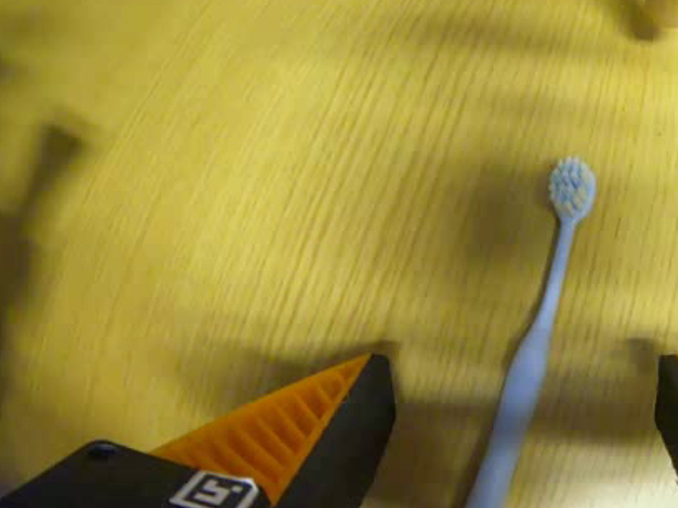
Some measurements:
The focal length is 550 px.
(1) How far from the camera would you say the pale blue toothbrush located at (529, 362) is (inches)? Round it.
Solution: ~6 in.
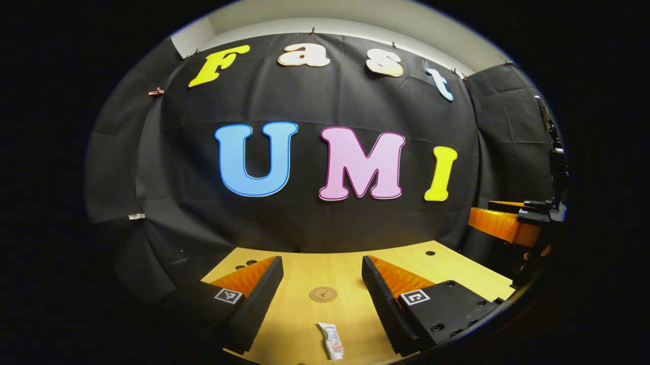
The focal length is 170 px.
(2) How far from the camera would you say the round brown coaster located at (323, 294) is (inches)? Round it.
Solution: ~17 in.
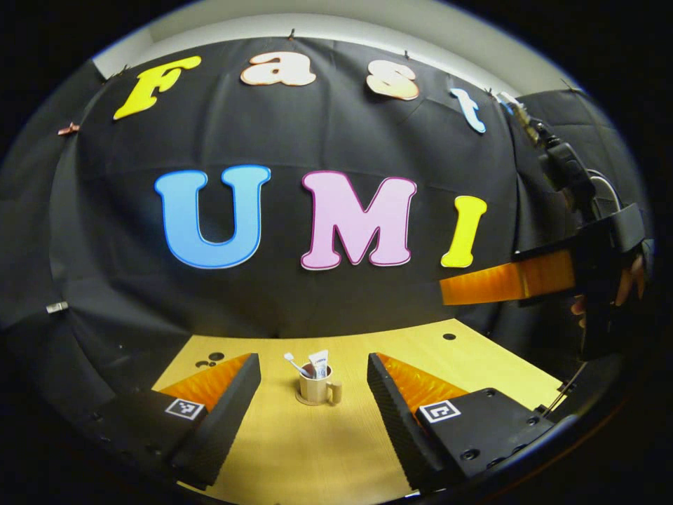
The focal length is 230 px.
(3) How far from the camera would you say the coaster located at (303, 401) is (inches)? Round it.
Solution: ~17 in.
